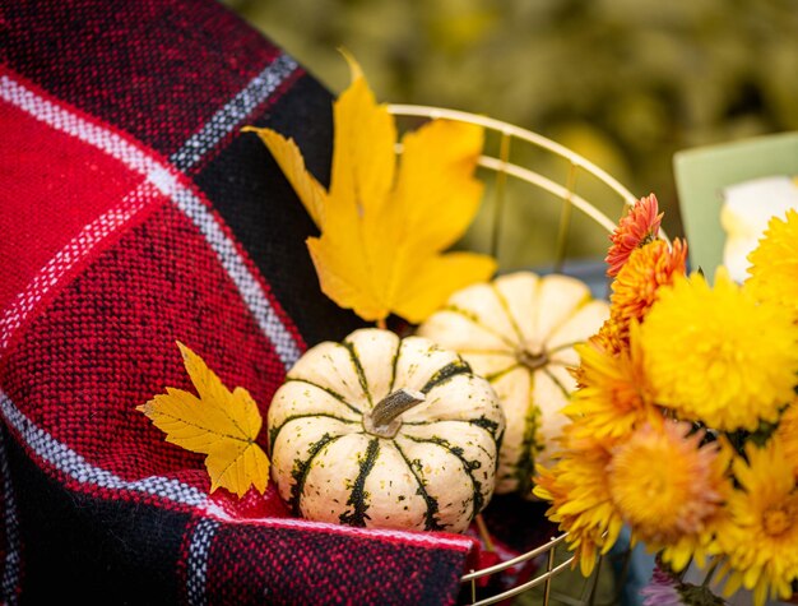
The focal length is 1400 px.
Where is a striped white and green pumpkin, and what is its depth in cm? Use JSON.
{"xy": [385, 434], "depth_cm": 58.1}
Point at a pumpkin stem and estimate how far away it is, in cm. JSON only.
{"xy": [390, 412], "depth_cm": 56.8}
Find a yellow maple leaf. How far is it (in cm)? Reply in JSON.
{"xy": [390, 207], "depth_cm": 66.2}
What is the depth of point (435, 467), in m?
0.56
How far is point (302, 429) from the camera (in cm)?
57.4
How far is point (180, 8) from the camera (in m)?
0.66
